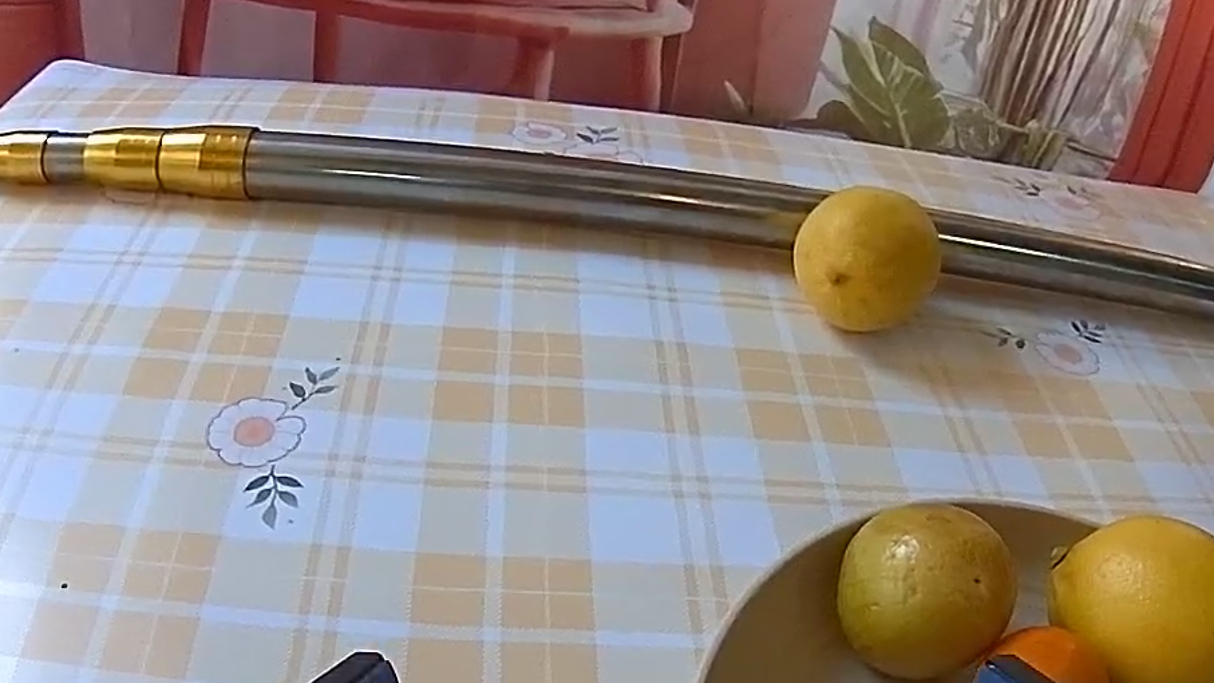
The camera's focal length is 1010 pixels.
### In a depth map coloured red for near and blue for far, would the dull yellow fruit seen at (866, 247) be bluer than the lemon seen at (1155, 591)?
yes

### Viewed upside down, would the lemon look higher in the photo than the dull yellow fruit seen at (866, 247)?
yes

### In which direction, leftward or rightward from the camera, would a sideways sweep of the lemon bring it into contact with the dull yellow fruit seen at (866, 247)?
leftward

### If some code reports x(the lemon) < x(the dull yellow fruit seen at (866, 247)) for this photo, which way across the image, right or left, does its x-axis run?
left

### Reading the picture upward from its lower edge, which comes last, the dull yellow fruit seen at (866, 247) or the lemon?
the dull yellow fruit

